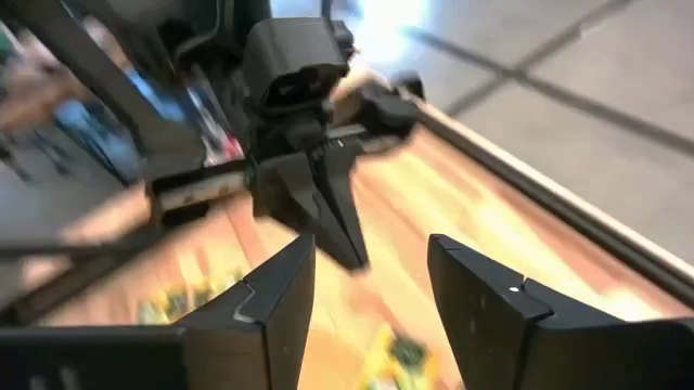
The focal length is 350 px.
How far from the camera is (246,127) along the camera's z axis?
9.02 inches

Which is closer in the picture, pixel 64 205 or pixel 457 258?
pixel 457 258

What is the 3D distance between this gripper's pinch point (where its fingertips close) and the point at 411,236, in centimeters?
36.7

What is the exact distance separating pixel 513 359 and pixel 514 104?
191.4cm

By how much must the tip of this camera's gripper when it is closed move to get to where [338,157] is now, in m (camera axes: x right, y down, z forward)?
(-0.014, -0.040, 0.113)

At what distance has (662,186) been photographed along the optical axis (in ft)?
4.172

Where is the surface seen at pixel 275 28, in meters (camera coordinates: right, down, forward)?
(-0.036, -0.087, 0.186)

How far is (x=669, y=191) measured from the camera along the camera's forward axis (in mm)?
1256

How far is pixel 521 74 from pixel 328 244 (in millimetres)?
2019

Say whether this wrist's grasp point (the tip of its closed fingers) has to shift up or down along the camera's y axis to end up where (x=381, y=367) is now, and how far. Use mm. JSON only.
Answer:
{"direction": "down", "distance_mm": 168}

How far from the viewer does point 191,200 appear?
0.656ft

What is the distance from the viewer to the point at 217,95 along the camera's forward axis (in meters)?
0.252

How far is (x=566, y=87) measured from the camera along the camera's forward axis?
1716 millimetres

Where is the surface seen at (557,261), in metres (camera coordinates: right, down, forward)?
(0.240, 0.078, 0.394)

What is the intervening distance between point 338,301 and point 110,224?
0.481 meters

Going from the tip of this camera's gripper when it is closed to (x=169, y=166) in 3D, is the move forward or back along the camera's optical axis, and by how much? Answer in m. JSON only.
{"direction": "forward", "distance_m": 0.074}

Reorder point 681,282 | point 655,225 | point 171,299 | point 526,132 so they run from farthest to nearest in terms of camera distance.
point 526,132, point 655,225, point 171,299, point 681,282

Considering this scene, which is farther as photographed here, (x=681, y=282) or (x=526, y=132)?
(x=526, y=132)

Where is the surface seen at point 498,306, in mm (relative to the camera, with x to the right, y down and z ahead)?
(30, 22, 69)

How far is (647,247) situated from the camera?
1.189ft

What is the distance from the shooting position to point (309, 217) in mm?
209

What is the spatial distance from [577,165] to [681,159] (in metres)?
0.342

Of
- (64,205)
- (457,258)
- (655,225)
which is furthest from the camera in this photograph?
(64,205)

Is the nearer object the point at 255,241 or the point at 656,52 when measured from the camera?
the point at 255,241

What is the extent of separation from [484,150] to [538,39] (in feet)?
6.425

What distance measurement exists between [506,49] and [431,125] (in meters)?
1.817

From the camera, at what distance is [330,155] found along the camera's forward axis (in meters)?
0.220
